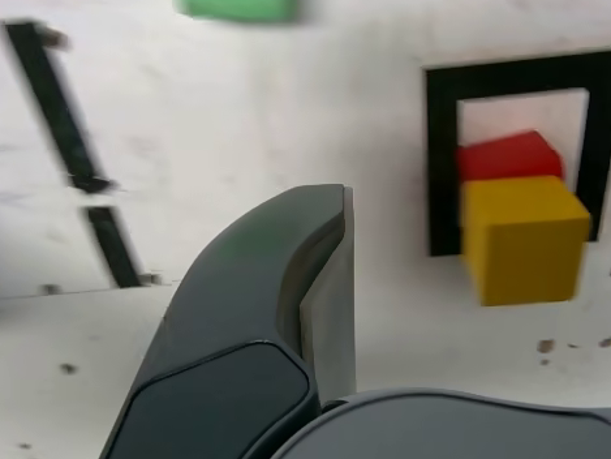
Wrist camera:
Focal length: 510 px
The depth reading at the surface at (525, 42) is 22.8 cm.
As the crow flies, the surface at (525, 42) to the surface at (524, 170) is 5.7 cm.
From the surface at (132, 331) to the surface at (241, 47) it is 19.1 cm.
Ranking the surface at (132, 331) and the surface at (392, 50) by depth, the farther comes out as the surface at (132, 331).
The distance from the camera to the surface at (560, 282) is 21.3 cm.
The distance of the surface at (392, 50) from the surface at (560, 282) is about 12.8 cm.
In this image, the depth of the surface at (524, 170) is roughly 23.0 cm.
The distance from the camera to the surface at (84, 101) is 25.6 cm.
